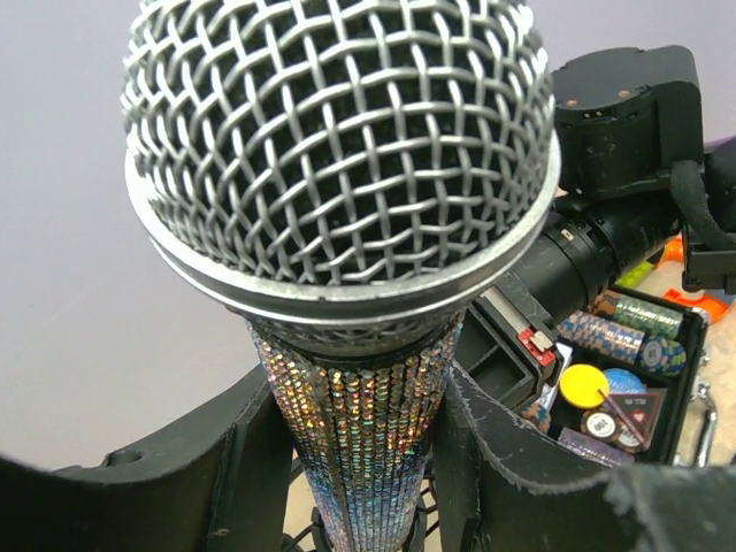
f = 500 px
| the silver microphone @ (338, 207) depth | 52 millimetres |
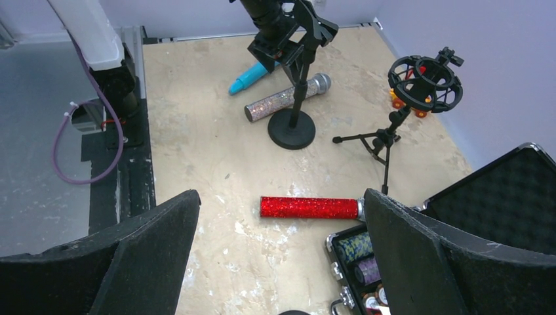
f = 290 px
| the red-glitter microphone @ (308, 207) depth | 530 millimetres |
